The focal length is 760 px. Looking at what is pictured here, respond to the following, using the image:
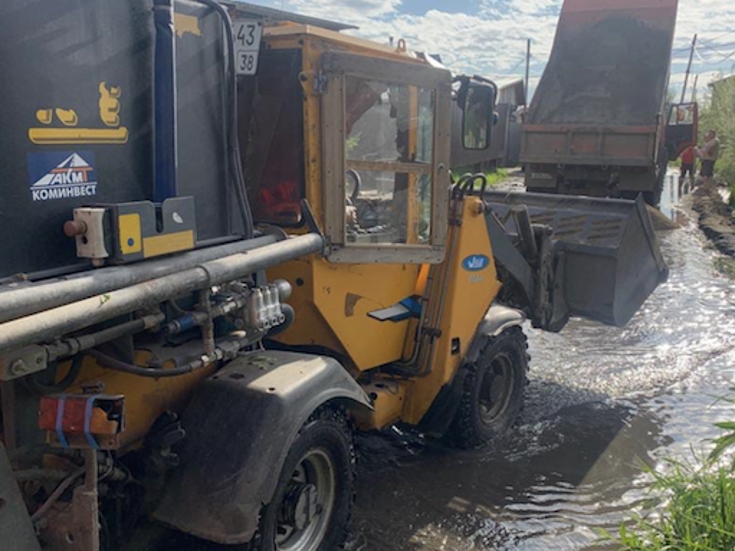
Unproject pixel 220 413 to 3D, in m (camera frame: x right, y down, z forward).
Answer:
(-0.56, 0.52, 2.85)

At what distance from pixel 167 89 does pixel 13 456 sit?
1.28 meters

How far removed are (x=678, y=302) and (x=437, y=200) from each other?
4.95 meters

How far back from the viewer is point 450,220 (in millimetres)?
4292

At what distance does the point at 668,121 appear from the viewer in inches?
596

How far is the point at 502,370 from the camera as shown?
16.3 feet

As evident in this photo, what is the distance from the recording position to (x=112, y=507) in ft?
8.83

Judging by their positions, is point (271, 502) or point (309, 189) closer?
point (271, 502)

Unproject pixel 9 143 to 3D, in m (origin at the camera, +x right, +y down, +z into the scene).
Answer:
(-1.03, -0.38, 2.16)

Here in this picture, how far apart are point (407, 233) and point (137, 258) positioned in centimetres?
183

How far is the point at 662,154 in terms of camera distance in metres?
13.5

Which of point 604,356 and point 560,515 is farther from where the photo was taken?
point 604,356

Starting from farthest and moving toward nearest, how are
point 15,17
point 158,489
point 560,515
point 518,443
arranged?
point 518,443 > point 560,515 > point 158,489 > point 15,17

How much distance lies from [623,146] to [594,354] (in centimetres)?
573

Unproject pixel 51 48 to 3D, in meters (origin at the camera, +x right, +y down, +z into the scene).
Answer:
(-0.95, -0.68, 2.25)

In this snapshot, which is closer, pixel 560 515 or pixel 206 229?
pixel 206 229

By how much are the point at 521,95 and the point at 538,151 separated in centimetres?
3067

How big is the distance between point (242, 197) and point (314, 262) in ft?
1.88

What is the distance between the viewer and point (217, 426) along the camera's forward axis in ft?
9.28

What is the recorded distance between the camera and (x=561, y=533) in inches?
148

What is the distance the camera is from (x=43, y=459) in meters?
2.45

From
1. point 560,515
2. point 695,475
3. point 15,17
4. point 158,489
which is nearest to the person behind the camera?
point 15,17

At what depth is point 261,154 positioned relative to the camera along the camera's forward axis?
3574mm
